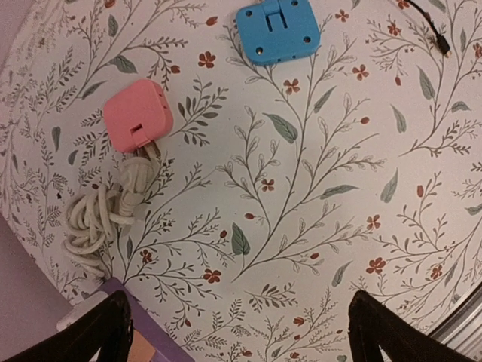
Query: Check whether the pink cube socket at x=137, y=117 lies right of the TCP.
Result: No
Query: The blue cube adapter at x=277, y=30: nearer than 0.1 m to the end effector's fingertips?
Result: No
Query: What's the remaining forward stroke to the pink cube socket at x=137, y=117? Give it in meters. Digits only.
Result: 0.16
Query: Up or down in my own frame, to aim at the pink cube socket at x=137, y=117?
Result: up
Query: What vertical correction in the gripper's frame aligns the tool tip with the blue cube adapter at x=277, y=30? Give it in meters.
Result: 0.12 up
